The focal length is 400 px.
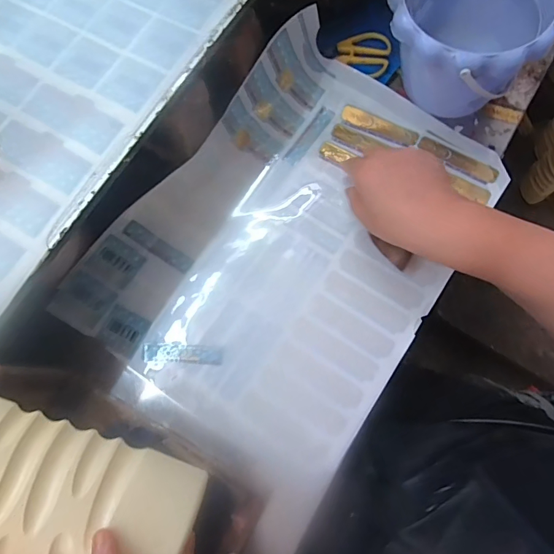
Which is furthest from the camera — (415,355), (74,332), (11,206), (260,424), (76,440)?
(415,355)

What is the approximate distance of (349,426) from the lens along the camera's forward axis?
0.373 meters

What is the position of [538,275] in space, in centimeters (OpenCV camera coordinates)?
(21.6, -0.1, 31.6)

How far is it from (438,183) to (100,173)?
28.0 cm

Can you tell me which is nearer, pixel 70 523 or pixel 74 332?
pixel 70 523

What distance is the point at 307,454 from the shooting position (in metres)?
0.376

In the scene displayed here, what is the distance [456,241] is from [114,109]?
0.306 m

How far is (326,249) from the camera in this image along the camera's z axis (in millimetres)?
433

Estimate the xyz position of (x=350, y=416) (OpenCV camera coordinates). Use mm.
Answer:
(70, 133, 377)

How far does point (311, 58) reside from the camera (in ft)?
1.549

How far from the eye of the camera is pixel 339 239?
43.5cm

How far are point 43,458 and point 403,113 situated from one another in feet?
1.539

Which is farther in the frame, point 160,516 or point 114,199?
point 114,199

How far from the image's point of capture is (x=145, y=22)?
38.4 cm

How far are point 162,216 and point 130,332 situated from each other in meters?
0.128

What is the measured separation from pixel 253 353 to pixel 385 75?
1.187 feet

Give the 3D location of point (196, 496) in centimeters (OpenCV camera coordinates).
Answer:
(-5.8, 16.1, 29.8)

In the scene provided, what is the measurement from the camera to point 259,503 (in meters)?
0.374

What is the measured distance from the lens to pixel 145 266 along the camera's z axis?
0.456m

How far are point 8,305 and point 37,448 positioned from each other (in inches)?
4.46

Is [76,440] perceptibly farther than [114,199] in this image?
No

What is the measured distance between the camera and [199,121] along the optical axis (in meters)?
0.398

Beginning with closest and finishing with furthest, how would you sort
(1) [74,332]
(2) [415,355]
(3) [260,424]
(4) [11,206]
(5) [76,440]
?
(5) [76,440] < (4) [11,206] < (3) [260,424] < (1) [74,332] < (2) [415,355]
